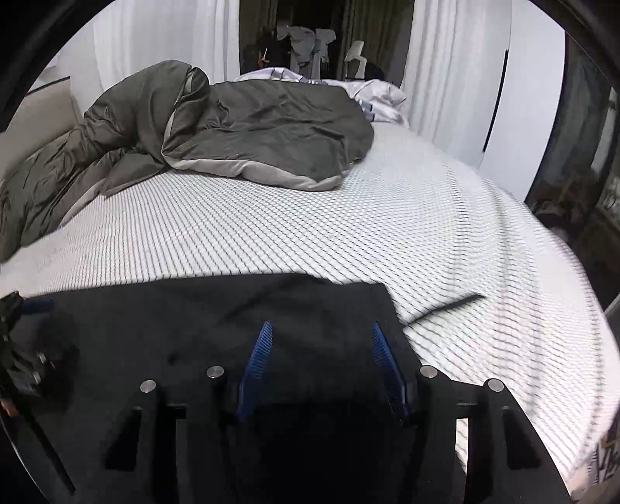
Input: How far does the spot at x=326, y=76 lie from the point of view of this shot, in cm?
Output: 239.6
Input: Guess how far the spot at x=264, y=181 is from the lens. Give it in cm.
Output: 42.3
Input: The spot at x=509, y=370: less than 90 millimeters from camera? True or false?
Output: false
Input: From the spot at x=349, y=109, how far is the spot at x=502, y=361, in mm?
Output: 780
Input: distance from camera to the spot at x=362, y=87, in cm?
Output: 95.1
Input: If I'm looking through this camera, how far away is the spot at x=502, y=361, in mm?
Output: 160
